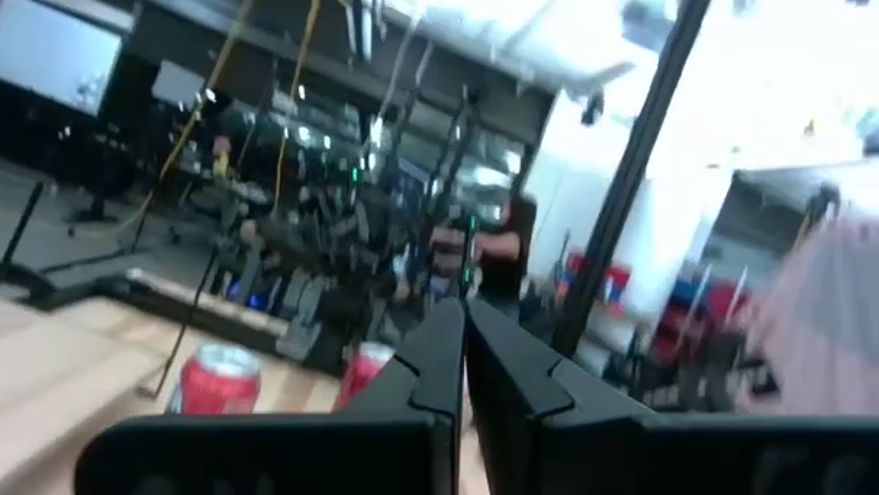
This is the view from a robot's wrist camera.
- Which way, up or down in the wrist camera picture, should the jaws move so they point straight at the red canned beverage near (216,391)? Tell me briefly.
- Down in the wrist-cam view.
- Looking at the gripper, is the red canned beverage near (216,391) off to its left or its right? Tell me briefly.
- Left, as far as I can tell.
- How far ahead of your fingertips is the red canned beverage near (216,391), counting only the way the gripper faces? Tell me briefly.
- 203 millimeters or so.
